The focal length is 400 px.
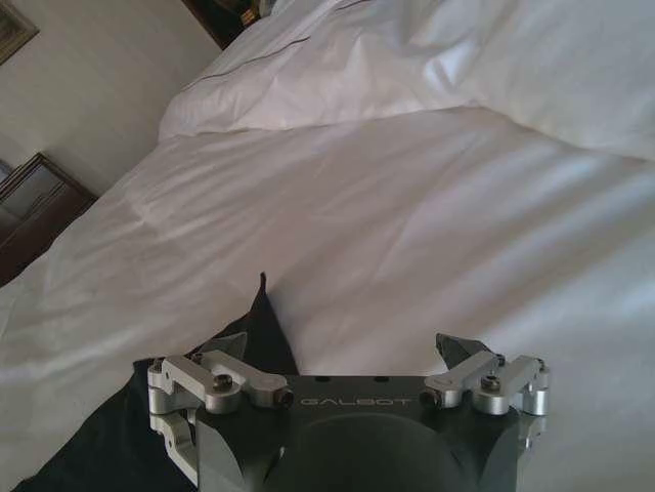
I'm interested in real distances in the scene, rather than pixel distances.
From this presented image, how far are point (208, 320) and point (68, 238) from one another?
1033 mm

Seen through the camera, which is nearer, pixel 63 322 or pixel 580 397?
pixel 580 397

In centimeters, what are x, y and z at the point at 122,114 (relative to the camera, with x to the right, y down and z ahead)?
(-156.7, -105.3, 310.7)

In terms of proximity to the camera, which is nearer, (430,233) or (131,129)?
(430,233)

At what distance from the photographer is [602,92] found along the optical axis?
236 mm

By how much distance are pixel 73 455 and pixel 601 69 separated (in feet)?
1.751

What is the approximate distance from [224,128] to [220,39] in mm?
2811

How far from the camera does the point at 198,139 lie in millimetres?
1009

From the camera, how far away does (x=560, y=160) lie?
0.263 m

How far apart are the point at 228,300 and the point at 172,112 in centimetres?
113.2

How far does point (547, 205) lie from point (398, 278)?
0.341 ft

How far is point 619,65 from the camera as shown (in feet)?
0.749

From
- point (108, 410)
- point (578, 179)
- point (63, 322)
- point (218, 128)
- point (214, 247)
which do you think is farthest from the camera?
point (218, 128)

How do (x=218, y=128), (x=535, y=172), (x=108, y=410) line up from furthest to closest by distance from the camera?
(x=218, y=128)
(x=108, y=410)
(x=535, y=172)

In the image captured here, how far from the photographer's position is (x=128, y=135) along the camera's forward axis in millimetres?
3160

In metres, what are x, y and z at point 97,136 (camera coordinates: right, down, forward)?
(-1.730, -0.863, 3.056)

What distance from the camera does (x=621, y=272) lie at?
196 mm

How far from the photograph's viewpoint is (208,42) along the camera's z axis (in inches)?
130.09

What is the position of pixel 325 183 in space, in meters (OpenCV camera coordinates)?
(0.003, -0.072, 0.441)

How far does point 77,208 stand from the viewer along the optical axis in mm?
2696

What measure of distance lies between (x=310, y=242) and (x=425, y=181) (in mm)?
120

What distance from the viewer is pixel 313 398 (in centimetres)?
12.2

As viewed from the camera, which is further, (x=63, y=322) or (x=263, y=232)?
(x=63, y=322)
